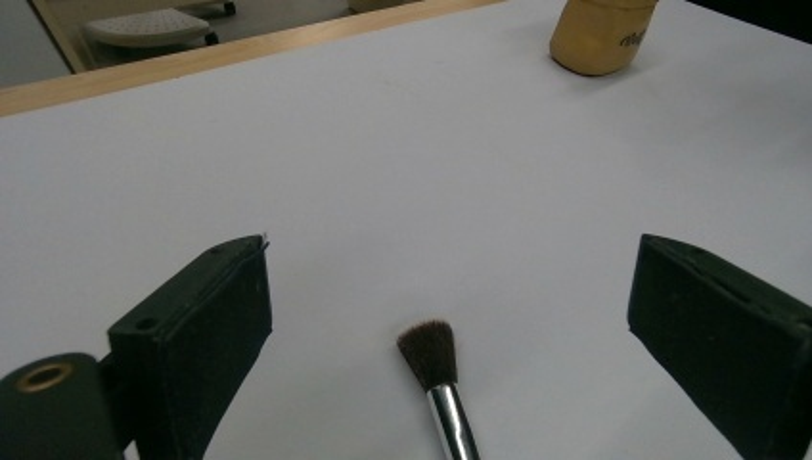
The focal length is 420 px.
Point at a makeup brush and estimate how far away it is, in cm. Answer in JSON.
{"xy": [428, 340], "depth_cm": 19.2}
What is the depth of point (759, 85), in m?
0.387
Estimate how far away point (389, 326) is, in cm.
20.5
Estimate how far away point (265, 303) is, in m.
0.091
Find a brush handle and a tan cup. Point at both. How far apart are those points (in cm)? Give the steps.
Brush handle: pixel (443, 397), depth ≈ 17.8 cm
Tan cup: pixel (598, 33), depth ≈ 35.8 cm
Offset across the image ≈ 28.5 cm
Depth offset = 35.8 - 17.8 = 18.0 cm
Straight-line distance = √(offset across the image² + depth offset²) = √(28.5² + 18.0²) = 33.7 cm
